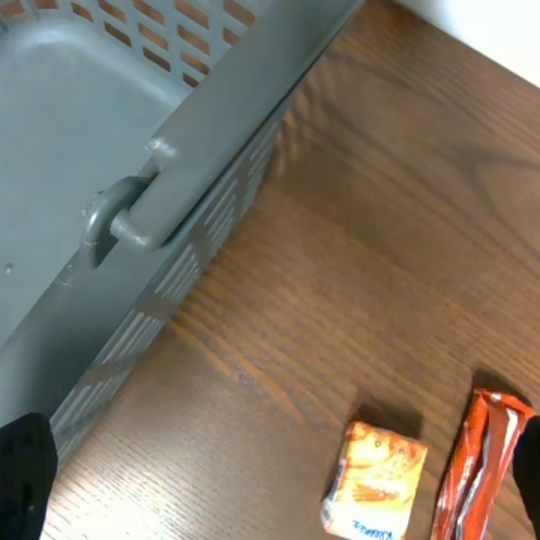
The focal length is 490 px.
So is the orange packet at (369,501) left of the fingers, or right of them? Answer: right
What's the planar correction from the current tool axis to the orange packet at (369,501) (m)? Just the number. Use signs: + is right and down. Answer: [0.059, 0.207]
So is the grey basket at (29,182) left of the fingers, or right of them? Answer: left
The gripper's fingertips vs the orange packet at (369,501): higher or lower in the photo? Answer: higher
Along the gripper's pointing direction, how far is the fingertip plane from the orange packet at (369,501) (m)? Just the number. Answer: 0.151
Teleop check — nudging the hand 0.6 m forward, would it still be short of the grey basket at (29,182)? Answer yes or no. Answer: no
